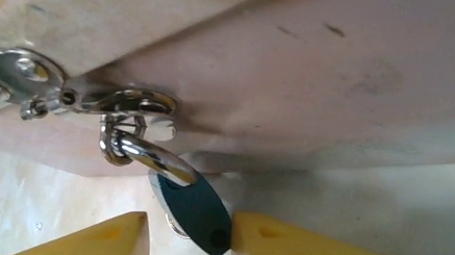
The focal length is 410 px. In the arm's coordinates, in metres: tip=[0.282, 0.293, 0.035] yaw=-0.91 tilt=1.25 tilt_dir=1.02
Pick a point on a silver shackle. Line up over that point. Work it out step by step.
Silver shackle: at (159, 158)
Spot straight below the gripper: (207, 236)
Offset right in the image ≈ 0.010 m, ignoring height (the point only appears left of the landing spot because of the viewpoint)
Offset up in the image ≈ 0.009 m
Image right, in the arm's axes = (cos(yaw), sin(yaw)) = (cos(-0.91), sin(-0.91)) = (0.614, -0.790)
Image up, in the arm's axes = (-sin(yaw), cos(yaw)) = (0.790, 0.614)
Move = offset right · image right + offset up · image up = 0.010 · (0.614, -0.790) + 0.009 · (0.790, 0.614) = (0.013, -0.002) m
Goal = tip + move = (0.282, 0.293) + (0.013, -0.002) = (0.295, 0.291) m
Length of the move = √(0.013² + (-0.002)²) = 0.013 m
Already lined up (within 0.02 m)? 0.013 < 0.02, so yes
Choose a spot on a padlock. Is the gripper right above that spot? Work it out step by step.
Padlock: at (198, 211)
Spot straight below the gripper: (207, 236)
Offset right in the image ≈ -0.002 m
Offset up in the image ≈ 0.005 m
Image right, in the arm's axes = (cos(yaw), sin(yaw)) = (cos(-0.91), sin(-0.91)) = (0.614, -0.790)
Image up, in the arm's axes = (-sin(yaw), cos(yaw)) = (0.790, 0.614)
Move = offset right · image right + offset up · image up = -0.002 · (0.614, -0.790) + 0.005 · (0.790, 0.614) = (0.003, 0.005) m
Goal = tip + move = (0.282, 0.293) + (0.003, 0.005) = (0.285, 0.298) m
Length of the move = √(0.003² + 0.005²) = 0.006 m
Lined up (within 0.02 m)? 0.006 < 0.02, so yes
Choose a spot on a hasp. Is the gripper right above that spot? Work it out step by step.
Hasp: at (121, 100)
Spot straight below the gripper: (207, 236)
Offset right in the image ≈ 0.009 m, ignoring height (the point only appears left of the landing spot because of the viewpoint)
Offset up in the image ≈ 0.018 m
Image right, in the arm's axes = (cos(yaw), sin(yaw)) = (cos(-0.91), sin(-0.91)) = (0.614, -0.790)
Image up, in the arm's axes = (-sin(yaw), cos(yaw)) = (0.790, 0.614)
Move = offset right · image right + offset up · image up = 0.009 · (0.614, -0.790) + 0.018 · (0.790, 0.614) = (0.020, 0.004) m
Goal = tip + move = (0.282, 0.293) + (0.020, 0.004) = (0.302, 0.297) m
Length of the move = √(0.020² + 0.004²) = 0.02040 m
Lined up (within 0.02 m)? 0.02040 ≥ 0.02, so no
